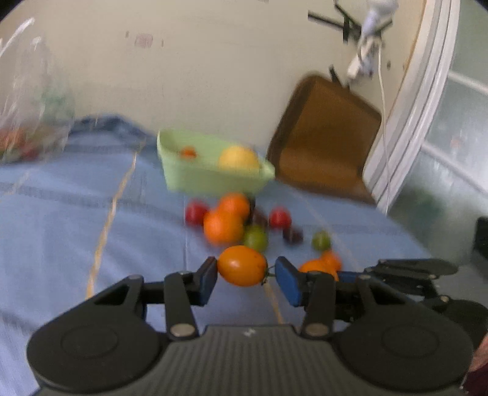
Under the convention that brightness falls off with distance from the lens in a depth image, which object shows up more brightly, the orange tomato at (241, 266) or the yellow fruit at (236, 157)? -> the orange tomato
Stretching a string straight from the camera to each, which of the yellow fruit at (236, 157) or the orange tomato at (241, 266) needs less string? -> the orange tomato
